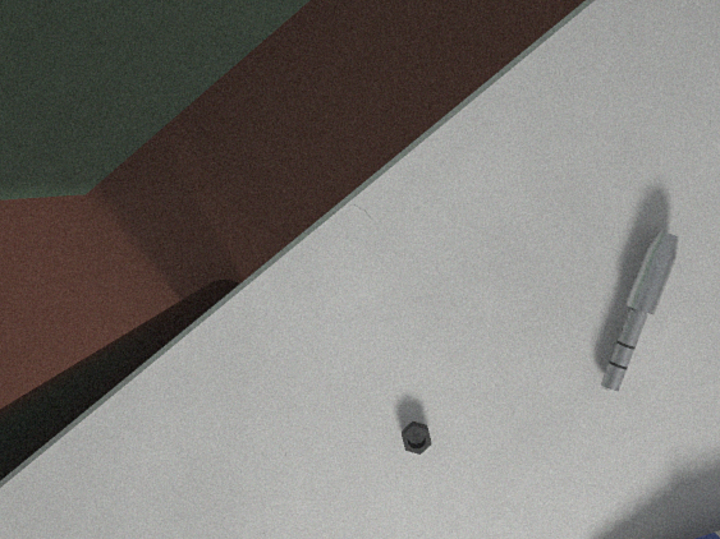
Operator: Does the nut at x=416, y=446 sit beyond the 50 cm mark from the camera?
A: Yes B: No
Robot: B
Operator: The plug at x=641, y=304 to the point at x=688, y=56, how far?
A: 17.1 cm B: 34.9 cm C: 8.4 cm D: 71.2 cm
Robot: C
Operator: What's the range from the camera to the plug at x=641, y=304?
A: 34.4 cm B: 23.6 cm
Robot: B
Operator: Can you tell how far the point at x=652, y=422 is from the camera?
A: 25.1 cm B: 157.7 cm C: 46.3 cm D: 85.5 cm
Robot: A
Operator: Give me the range from the camera to the point at x=642, y=169.
A: 33.7 cm B: 24.0 cm
Robot: B
Operator: how far apart the point at x=652, y=422 and the nut at x=416, y=446
A: 2.0 cm B: 1.0 cm C: 4.1 cm D: 8.5 cm
Robot: D
